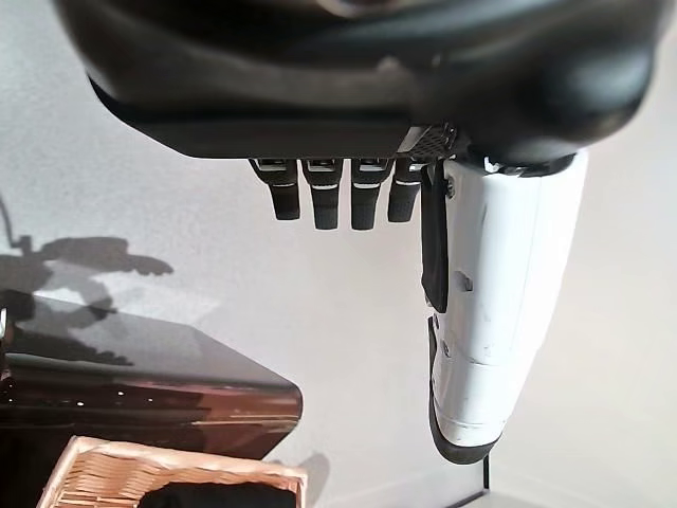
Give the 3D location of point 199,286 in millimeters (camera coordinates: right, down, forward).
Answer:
(-189, 48, 436)

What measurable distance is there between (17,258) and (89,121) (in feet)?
0.523

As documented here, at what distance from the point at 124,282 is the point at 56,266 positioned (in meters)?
0.060

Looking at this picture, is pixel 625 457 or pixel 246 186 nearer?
pixel 246 186

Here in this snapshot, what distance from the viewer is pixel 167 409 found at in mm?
220

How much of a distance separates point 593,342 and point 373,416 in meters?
0.736

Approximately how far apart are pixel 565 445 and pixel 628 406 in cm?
19.4

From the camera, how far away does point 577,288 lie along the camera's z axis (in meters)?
1.049

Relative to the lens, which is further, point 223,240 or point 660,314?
point 660,314

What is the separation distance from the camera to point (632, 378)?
89.4 cm

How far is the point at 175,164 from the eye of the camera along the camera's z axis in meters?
0.432

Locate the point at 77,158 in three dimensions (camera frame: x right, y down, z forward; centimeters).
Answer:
(-28.3, -9.5, 35.9)

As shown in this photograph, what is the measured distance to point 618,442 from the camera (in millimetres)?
871

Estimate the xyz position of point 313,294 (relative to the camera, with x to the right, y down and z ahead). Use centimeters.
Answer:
(-5.7, 7.7, 57.2)

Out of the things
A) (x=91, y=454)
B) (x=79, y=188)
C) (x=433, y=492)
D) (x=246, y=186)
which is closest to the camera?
(x=91, y=454)

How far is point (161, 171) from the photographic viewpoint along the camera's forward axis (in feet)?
1.373

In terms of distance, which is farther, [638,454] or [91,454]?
[638,454]

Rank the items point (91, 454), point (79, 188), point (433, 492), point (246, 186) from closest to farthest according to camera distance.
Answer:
point (91, 454) → point (79, 188) → point (246, 186) → point (433, 492)

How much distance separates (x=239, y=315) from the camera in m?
0.471

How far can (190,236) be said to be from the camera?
435 millimetres

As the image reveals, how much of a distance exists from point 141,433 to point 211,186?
1.078 feet

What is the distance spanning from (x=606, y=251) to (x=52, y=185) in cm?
127.4

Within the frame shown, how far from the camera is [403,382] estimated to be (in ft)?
2.355
